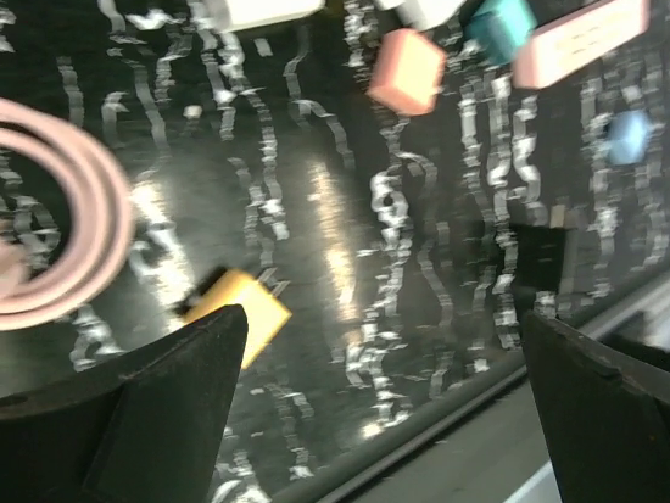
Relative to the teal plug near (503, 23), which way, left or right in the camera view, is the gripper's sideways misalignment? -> left
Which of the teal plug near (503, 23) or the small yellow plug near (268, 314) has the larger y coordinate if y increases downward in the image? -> the small yellow plug
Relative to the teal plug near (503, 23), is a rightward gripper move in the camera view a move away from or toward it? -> toward
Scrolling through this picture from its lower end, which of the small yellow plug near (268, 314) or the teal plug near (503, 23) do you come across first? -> the small yellow plug
